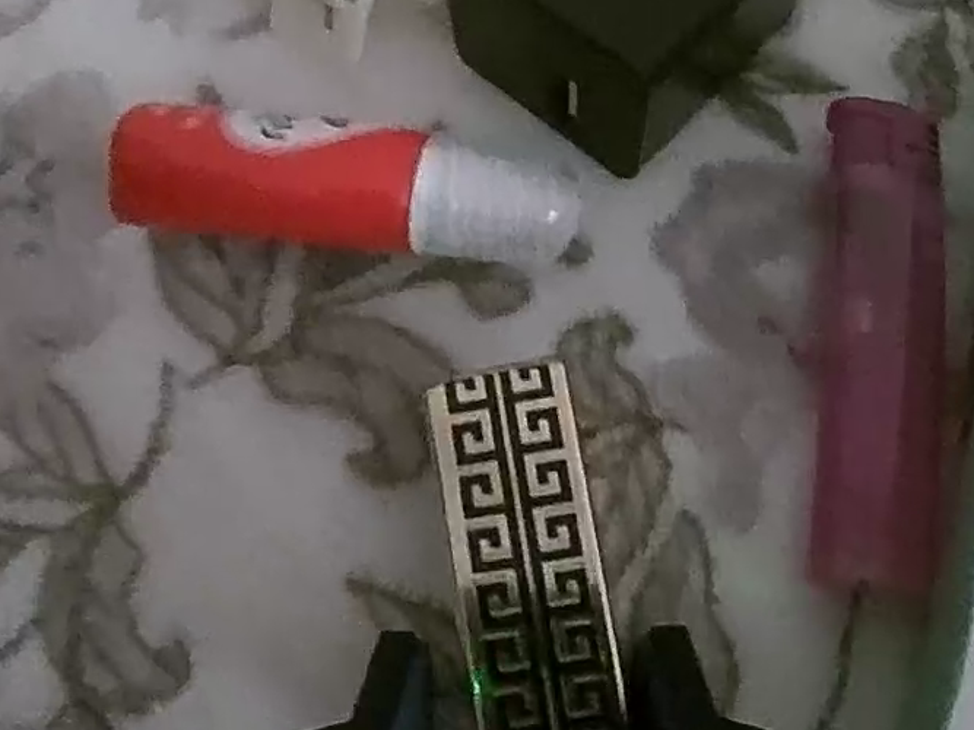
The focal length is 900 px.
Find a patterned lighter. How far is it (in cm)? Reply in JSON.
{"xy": [533, 608], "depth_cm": 11.4}
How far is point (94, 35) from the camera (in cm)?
16.5
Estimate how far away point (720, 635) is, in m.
0.13
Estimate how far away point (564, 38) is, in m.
0.13
